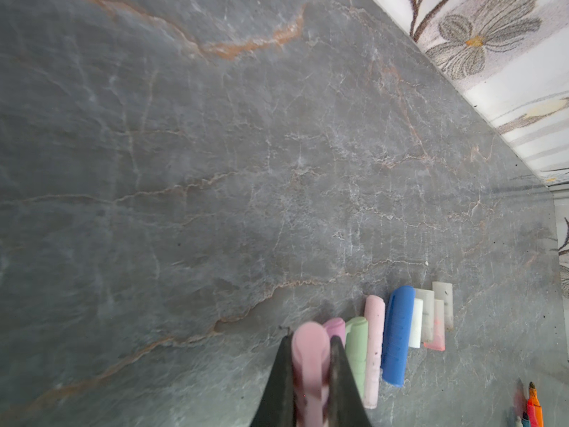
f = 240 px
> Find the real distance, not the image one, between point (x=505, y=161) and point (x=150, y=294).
The real-world distance between point (x=505, y=161) and point (x=150, y=294) is approximately 0.471 m.
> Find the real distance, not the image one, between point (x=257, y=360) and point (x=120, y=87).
The real-world distance between point (x=257, y=360) and point (x=120, y=87) is approximately 0.123 m.
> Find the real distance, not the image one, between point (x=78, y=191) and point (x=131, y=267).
The real-world distance between point (x=78, y=191) and point (x=131, y=267) is approximately 0.030 m.
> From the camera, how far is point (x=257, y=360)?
The camera's distance to point (x=257, y=360) comes out to 0.116 m.
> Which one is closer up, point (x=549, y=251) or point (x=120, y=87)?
Of point (x=549, y=251) and point (x=120, y=87), the shallower in depth is point (x=120, y=87).
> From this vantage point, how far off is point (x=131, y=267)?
The image puts point (x=131, y=267) at a depth of 0.096 m.
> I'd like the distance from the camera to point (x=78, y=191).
The z-distance from the camera to point (x=78, y=191) is 0.091 m.
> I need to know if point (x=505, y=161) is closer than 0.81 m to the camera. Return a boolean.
True
